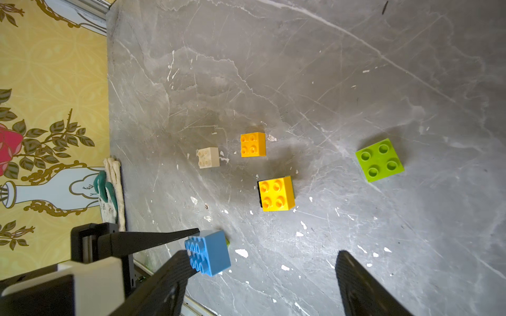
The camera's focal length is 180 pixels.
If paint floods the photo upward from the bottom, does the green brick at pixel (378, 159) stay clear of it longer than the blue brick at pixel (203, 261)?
yes
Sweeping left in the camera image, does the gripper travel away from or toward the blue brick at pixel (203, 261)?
toward
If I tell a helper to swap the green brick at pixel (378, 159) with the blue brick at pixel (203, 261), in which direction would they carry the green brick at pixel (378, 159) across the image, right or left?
left
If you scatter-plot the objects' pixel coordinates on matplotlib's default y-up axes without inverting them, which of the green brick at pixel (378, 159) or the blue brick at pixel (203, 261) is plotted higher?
the blue brick
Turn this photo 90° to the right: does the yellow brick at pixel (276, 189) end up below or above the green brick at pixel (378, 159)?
above
